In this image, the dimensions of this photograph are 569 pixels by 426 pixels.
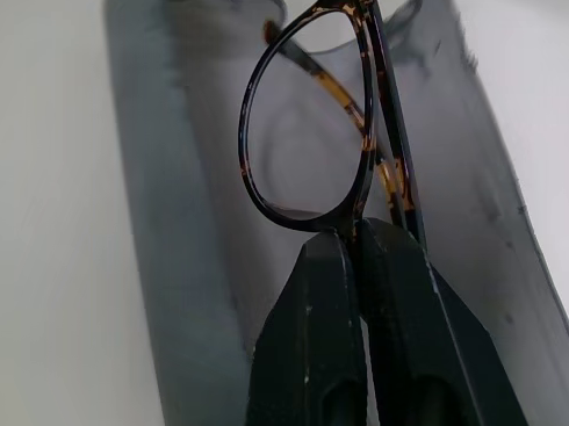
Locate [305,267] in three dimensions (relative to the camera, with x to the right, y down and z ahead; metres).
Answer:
(0.004, 0.009, 0.076)

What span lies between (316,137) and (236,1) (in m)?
0.060

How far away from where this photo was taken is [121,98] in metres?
0.142

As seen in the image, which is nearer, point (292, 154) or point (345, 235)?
point (345, 235)

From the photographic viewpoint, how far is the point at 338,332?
6.3 centimetres

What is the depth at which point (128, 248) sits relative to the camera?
0.130 meters

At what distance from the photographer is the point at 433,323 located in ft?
0.205

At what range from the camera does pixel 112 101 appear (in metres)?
0.141

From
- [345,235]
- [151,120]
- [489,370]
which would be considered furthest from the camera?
[151,120]

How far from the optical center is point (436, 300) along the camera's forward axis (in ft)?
0.216

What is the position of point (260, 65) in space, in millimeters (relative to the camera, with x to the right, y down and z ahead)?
(-8, -48, 151)

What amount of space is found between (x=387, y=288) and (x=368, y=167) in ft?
0.122

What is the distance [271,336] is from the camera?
6.6 cm

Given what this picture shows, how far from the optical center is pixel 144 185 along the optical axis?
0.442 ft

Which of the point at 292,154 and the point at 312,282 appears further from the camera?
the point at 292,154

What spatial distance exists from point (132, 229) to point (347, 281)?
3.12 inches

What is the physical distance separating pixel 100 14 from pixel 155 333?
0.103 metres
